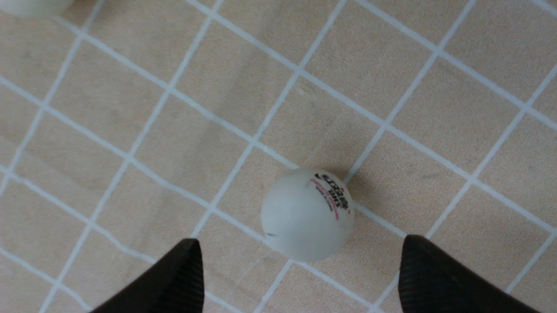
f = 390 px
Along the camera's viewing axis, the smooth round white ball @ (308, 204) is 15.4 cm out.
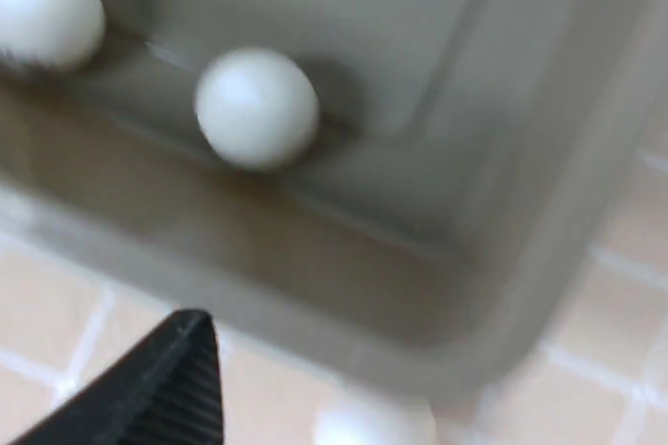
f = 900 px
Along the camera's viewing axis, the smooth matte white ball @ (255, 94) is 29.1 cm out.
